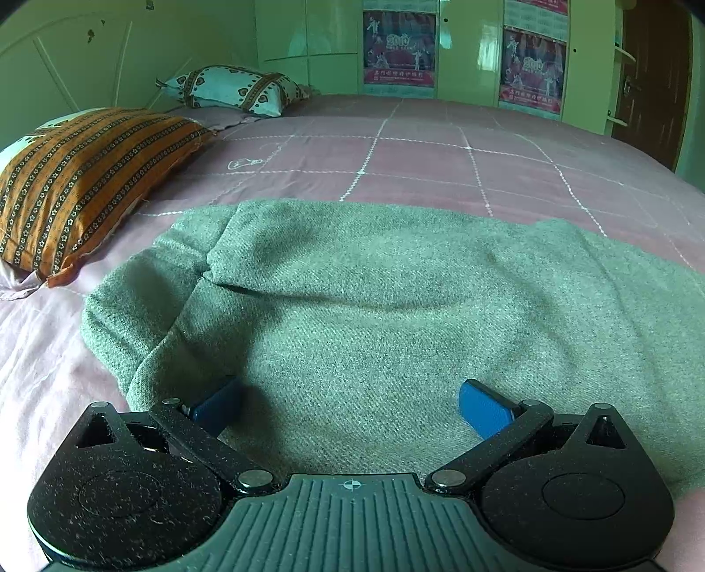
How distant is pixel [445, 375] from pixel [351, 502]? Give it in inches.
4.0 inches.
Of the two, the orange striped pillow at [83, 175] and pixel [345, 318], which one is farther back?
The orange striped pillow at [83, 175].
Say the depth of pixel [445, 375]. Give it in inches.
5.8 inches.
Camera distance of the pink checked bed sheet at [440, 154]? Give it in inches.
17.3 inches.
